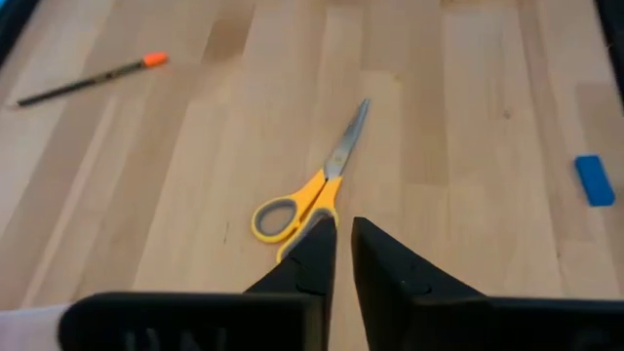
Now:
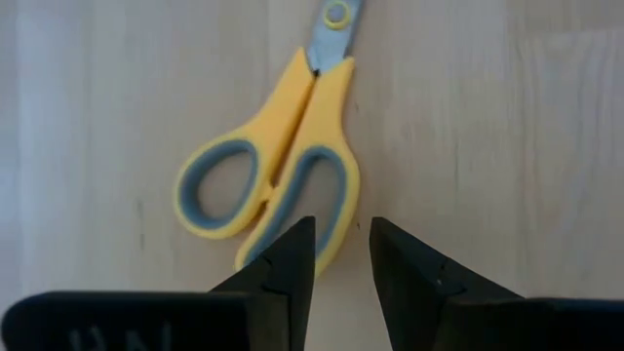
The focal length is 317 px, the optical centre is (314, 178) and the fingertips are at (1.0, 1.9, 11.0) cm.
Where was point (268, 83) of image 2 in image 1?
[305, 178]
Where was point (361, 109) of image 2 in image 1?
[343, 197]
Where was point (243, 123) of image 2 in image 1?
[290, 193]
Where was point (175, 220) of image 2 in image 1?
[247, 231]
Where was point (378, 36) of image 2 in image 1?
[353, 169]
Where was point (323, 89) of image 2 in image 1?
[328, 185]
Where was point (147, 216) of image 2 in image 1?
[232, 228]
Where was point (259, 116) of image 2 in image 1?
[300, 191]
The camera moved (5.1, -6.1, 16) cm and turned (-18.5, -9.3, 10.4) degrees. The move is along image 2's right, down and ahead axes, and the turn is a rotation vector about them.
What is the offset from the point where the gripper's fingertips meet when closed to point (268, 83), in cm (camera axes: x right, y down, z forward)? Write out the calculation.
Same point in image 1: (305, 178)
Lens distortion: small
Corrected for the turn = (305, 178) rotated by (18.5, 9.3, -10.4) degrees = (348, 69)
Parallax in x = 348 - 268 = 80 px
Pixels from centre = 348 - 314 = 34 px
Depth = (focal length * move right - pixels from centre * move ahead) / parallax = (317 * 5.1 - 34 * 16) / 80 = (1616.7 - 544) / 80 = 1072.7 / 80 = 13.4 cm
Right of the camera = (x - centre x) * depth / focal length = (268 - 314) * 13.4 / 317 = -1.9 cm
Down from the camera = (y - centre y) * depth / focal length = (83 - 178) * 13.4 / 317 = -4.0 cm
Offset = (right, down, depth) - fingertips = (-1.9, -4.0, 13.4) - (1.0, 1.9, 11.0) = (-2.9, -5.9, 2.4) cm
Is that point where the fingertips would close? no
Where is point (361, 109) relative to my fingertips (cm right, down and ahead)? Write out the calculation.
Same point in image 1: (343, 197)
Lens distortion: small
Corrected for the turn = (343, 197) rotated by (18.5, 9.3, -10.4) degrees = (392, 81)
Parallax in x = 392 - 361 = 31 px
Pixels from centre = 392 - 314 = 78 px
Depth = (focal length * move right - pixels from centre * move ahead) / parallax = (317 * 5.1 - 78 * 16) / 31 = (1616.7 - 1248) / 31 = 368.7 / 31 = 11.9 cm
Right of the camera = (x - centre x) * depth / focal length = (361 - 314) * 11.9 / 317 = 1.8 cm
Down from the camera = (y - centre y) * depth / focal length = (109 - 178) * 11.9 / 317 = -2.6 cm
Offset = (right, down, depth) - fingertips = (1.8, -2.6, 11.9) - (1.0, 1.9, 11.0) = (0.8, -4.5, 0.9) cm
Is that point where the fingertips would close? no
